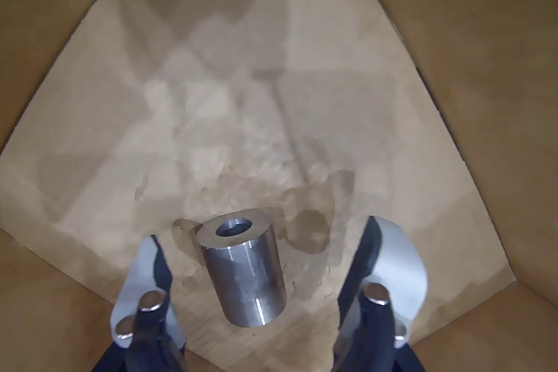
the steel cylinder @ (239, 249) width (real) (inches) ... 1.4
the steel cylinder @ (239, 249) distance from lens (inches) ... 4.4
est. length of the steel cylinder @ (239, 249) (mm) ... 61
